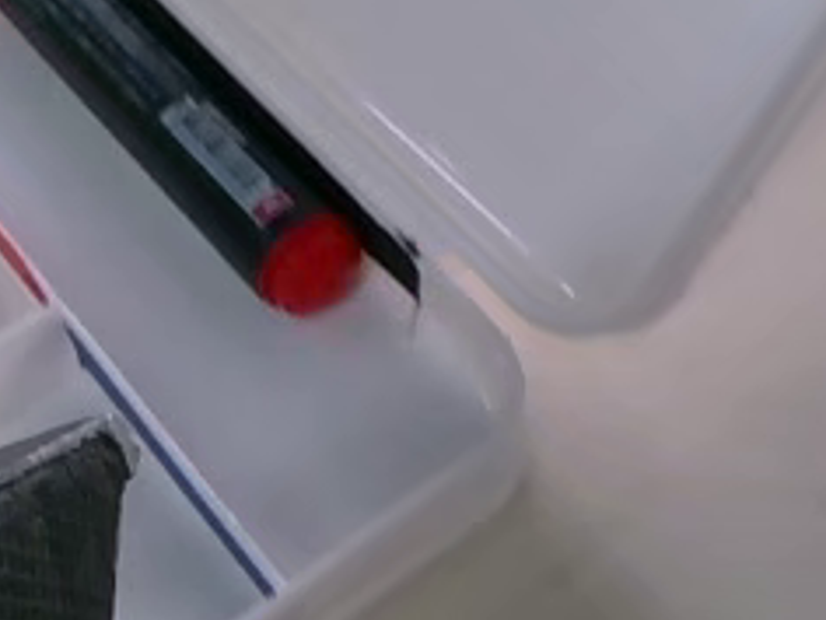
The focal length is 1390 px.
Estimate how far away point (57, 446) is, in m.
0.093
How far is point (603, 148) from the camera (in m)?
0.197
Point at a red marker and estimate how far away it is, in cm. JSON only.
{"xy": [250, 204], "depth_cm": 21.5}
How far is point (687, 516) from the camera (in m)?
0.209
